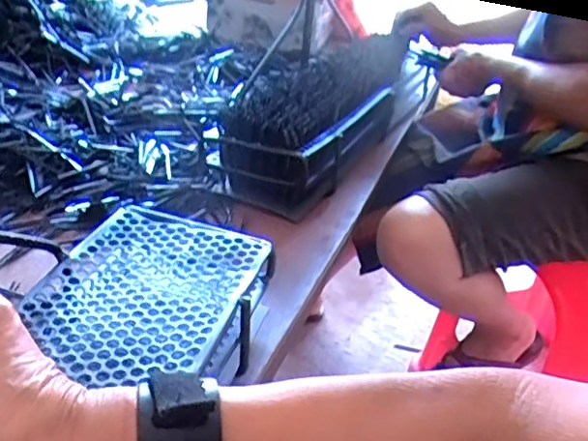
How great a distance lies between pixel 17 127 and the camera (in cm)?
78.5

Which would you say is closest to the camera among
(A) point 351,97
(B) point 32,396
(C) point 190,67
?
(B) point 32,396

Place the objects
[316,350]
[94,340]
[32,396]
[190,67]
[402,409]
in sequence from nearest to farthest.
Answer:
[32,396]
[402,409]
[94,340]
[190,67]
[316,350]

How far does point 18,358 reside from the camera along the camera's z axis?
0.879 ft

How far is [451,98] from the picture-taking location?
1007 millimetres

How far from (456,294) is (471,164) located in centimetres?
27.9

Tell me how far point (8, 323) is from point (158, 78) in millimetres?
897

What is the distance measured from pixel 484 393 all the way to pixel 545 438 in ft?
0.106

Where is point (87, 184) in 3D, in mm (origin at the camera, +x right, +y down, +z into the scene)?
(-247, -43, 746)

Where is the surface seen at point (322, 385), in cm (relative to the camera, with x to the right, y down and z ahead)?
(1.3, 7.6, 28.7)

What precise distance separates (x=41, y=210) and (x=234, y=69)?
54.0 centimetres

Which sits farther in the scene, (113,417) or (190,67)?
(190,67)

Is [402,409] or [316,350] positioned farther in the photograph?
[316,350]

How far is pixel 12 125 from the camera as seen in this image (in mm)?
783

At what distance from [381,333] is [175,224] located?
99.1cm

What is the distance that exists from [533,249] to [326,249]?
30.5 centimetres

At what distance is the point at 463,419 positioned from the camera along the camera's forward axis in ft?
0.912

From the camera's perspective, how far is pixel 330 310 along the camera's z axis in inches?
60.10

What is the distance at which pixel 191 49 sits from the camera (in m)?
1.201

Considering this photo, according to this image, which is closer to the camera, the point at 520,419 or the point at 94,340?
the point at 520,419

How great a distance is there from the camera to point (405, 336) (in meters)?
1.454

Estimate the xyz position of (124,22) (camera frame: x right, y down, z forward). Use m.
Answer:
(-0.358, -0.418, 1.318)

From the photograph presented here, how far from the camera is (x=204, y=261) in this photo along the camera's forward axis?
1.681ft
